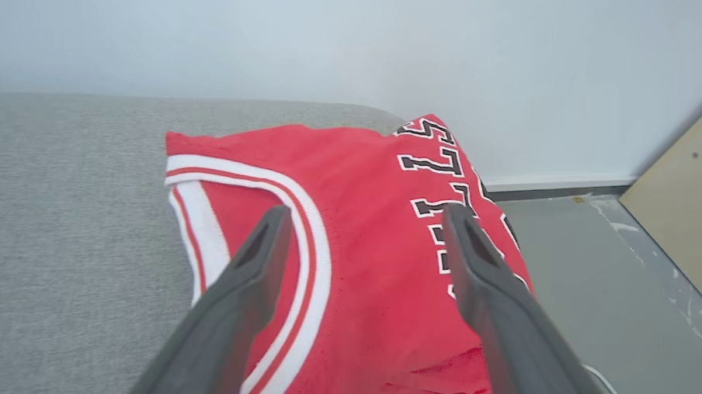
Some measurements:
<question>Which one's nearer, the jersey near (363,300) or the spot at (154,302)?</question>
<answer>jersey near (363,300)</answer>
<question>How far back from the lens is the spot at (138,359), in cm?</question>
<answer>18.8</answer>
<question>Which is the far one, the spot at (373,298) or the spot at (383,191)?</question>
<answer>spot at (383,191)</answer>
